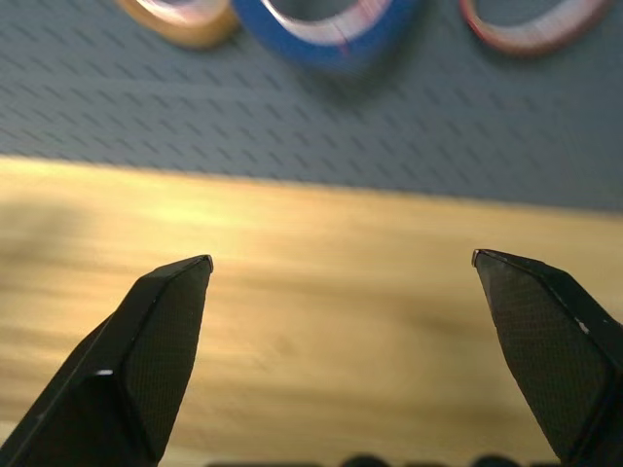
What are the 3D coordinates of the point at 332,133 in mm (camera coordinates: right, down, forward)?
(21, -82, 310)

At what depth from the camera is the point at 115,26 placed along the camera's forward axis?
0.263 meters

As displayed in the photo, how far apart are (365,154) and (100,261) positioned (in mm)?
225

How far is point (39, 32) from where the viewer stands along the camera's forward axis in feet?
0.894

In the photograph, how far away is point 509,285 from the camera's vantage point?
0.088 m

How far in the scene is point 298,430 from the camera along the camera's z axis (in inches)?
8.25

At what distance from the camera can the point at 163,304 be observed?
0.241ft

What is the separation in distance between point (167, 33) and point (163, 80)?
0.134 ft

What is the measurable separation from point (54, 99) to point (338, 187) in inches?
9.78

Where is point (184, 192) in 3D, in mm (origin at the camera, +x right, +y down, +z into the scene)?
(-107, -37, 336)

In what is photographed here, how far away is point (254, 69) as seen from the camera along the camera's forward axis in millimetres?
275

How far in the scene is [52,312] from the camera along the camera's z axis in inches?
10.19

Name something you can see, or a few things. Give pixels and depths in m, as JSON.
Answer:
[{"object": "blue tape", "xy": [331, 25], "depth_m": 0.232}]

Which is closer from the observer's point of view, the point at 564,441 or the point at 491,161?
the point at 564,441

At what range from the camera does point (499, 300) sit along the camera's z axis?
9.3 cm

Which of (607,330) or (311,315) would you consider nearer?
(607,330)

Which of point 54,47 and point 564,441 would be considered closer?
point 564,441
